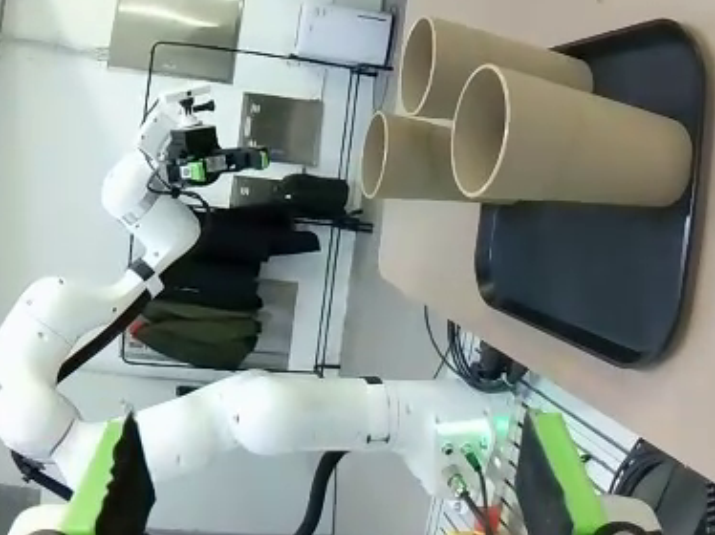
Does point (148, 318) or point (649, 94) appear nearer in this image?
point (649, 94)

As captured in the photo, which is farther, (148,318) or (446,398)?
(148,318)

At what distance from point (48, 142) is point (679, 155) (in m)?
4.265

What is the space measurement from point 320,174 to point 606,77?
157.52 inches

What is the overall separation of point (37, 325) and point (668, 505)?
867mm

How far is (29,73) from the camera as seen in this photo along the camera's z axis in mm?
3960

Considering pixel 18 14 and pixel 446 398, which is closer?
pixel 446 398

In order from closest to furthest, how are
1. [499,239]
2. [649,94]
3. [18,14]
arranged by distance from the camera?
1. [649,94]
2. [499,239]
3. [18,14]

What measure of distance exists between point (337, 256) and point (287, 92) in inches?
43.94

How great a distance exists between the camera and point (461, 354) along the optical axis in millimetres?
1044

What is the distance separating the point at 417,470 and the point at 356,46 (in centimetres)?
357.6

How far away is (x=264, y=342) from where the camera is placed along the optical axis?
4.439 metres

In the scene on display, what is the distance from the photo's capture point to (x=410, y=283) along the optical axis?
1015 millimetres

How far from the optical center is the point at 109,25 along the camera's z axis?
4.059 meters

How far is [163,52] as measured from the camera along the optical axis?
4.164m

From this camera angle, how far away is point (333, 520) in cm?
444.0

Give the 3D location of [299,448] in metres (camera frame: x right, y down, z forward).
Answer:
(-0.078, 0.249, 0.931)

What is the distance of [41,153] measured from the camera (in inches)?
159.02

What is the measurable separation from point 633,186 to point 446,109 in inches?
6.95

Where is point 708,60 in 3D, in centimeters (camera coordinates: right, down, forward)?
(25.1, -14.4, 43.5)

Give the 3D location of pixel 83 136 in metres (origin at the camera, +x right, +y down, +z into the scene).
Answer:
(-1.732, -0.824, 4.100)

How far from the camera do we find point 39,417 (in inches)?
35.60

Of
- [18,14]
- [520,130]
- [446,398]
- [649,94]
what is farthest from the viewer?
[18,14]
